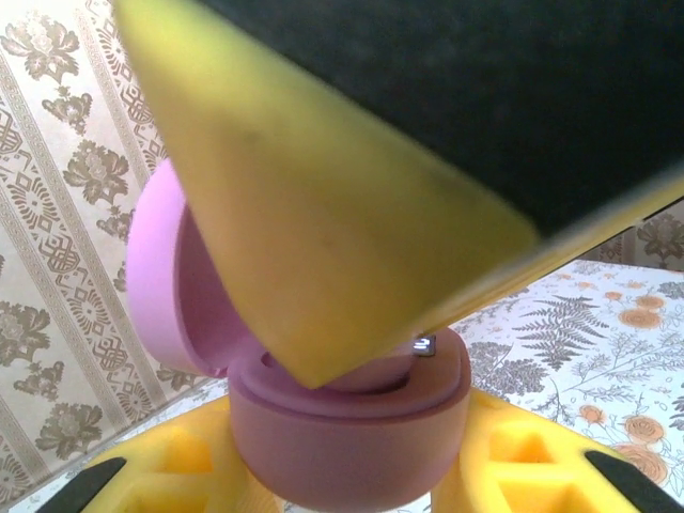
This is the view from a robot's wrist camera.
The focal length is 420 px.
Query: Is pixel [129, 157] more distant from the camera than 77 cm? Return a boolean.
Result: false
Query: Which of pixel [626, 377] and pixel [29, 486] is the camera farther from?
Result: pixel [29, 486]
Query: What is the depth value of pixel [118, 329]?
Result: about 51.4 cm
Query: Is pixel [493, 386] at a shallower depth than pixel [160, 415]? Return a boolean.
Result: true
